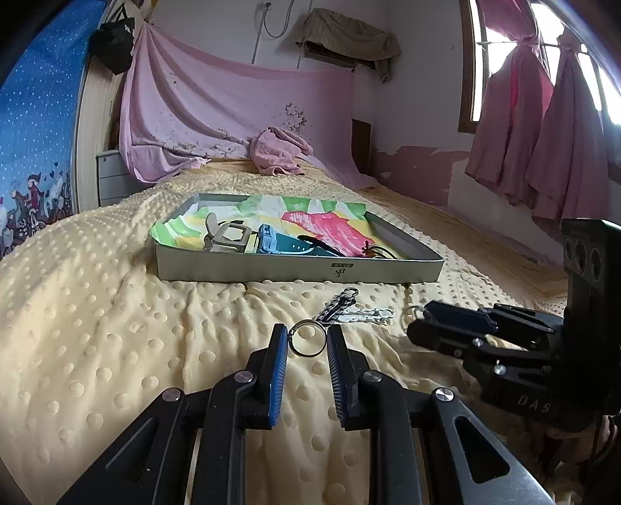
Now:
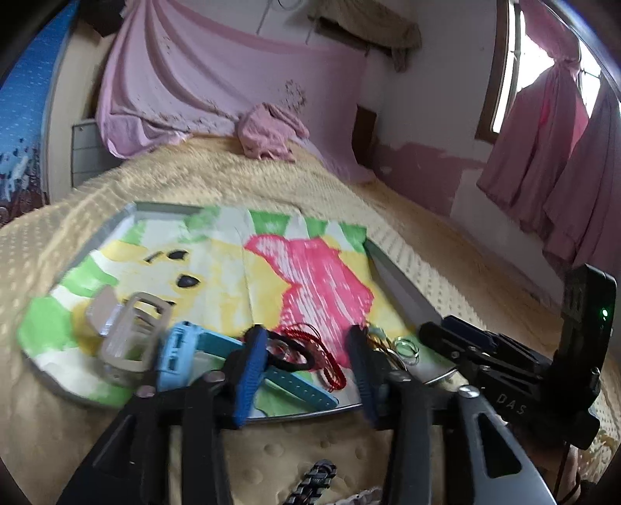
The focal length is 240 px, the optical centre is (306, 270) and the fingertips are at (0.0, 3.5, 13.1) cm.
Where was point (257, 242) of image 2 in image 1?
[289, 215]
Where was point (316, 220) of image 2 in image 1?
[328, 201]
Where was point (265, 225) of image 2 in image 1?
[293, 205]
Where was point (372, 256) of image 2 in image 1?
[372, 222]
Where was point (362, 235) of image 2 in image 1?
[363, 209]
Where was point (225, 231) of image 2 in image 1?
[266, 210]
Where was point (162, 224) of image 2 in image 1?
[220, 208]
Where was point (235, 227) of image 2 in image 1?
[273, 207]
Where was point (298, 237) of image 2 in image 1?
[317, 212]
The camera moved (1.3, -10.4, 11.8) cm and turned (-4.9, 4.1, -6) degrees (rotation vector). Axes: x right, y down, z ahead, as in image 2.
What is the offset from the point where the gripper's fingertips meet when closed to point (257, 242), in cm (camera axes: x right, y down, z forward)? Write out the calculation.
In image 1: (289, 215)
Lens distortion: small
With the camera's turn undone = (289, 215) rotated by (4.9, -4.1, 6) degrees = (278, 190)
Parallax in y = 190 − 242 = -52 px
Pixels from centre = 190 − 270 = -80 px
Depth = (focal length × move down − pixels from centre × move ahead) / parallax = (240 × (-10.4) − (-80) × 11.8) / (-52) = (-2496 − (-944)) / (-52) = -1552 / (-52) = 29.8 cm
Right of the camera ≈ -6.3 cm
Down from the camera ≈ -3.6 cm
Offset = (right, down, depth) − fingertips = (-6.3, -3.6, 29.8) − (0.0, 3.5, 13.1) = (-6.3, -7.1, 16.7) cm
If I closed now, would that point be between the fingertips? no
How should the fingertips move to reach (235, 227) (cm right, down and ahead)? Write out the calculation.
In image 1: (273, 207)
Lens distortion: small
With the camera's turn undone = (273, 207) rotated by (4.9, -4.1, 6) degrees = (262, 179)
Parallax in y = 179 − 227 = -48 px
Pixels from centre = 179 − 270 = -91 px
Depth = (focal length × move down − pixels from centre × move ahead) / parallax = (240 × (-10.4) − (-91) × 11.8) / (-48) = (-2496 − (-1073.8)) / (-48) = -1422.2 / (-48) = 29.6 cm
Right of the camera ≈ -9.2 cm
Down from the camera ≈ -5.6 cm
Offset = (right, down, depth) − fingertips = (-9.2, -5.6, 29.6) − (0.0, 3.5, 13.1) = (-9.2, -9.1, 16.5) cm
If I closed now, would that point be between the fingertips? no
